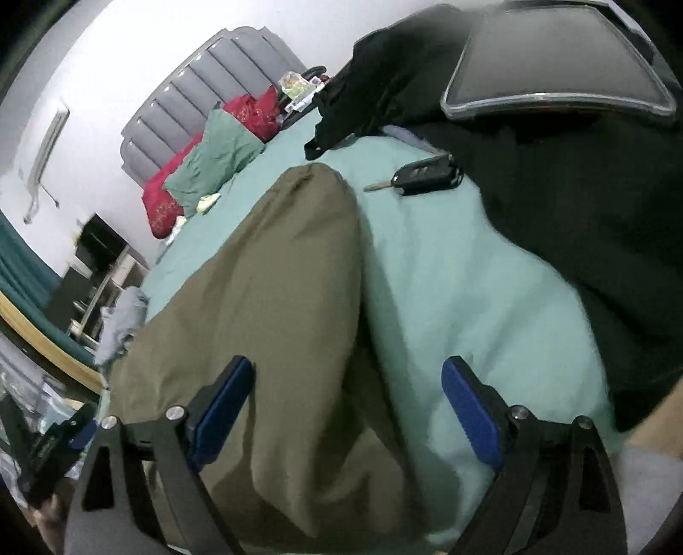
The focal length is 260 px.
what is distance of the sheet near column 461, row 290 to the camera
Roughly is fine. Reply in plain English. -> Roughly 0.13 m from the viewpoint.
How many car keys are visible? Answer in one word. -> One
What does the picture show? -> A tilted view of a bed with clothing, pillows and a few other items on it, with dark gripper fingers in the foreground.
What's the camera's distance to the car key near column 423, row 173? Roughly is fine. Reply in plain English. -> Estimated at 0.19 m.
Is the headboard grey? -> Yes, the headboard is grey.
